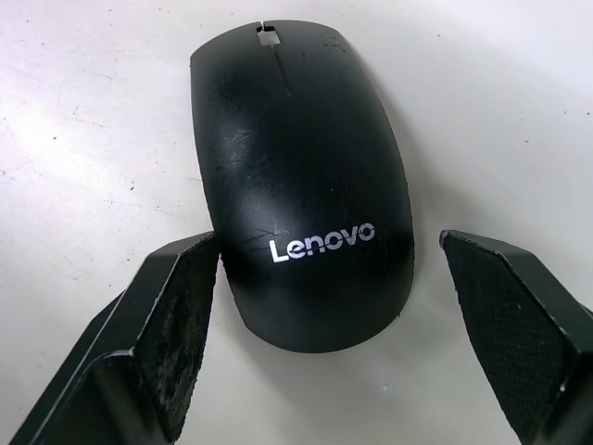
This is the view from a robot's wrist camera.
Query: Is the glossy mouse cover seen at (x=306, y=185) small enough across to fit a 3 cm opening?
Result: No
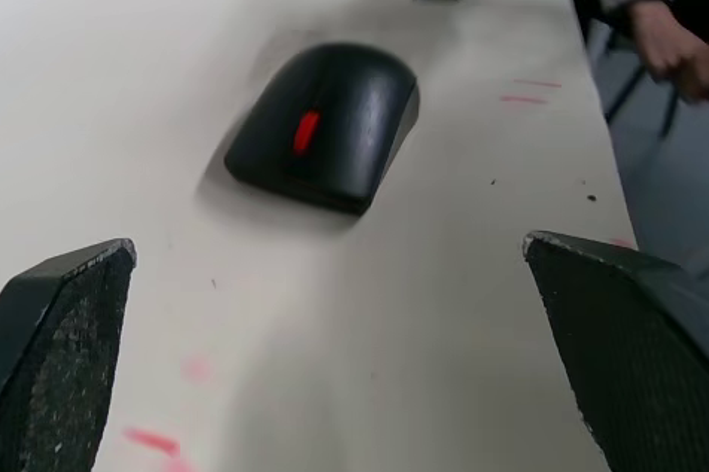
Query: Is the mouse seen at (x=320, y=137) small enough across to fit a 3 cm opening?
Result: No
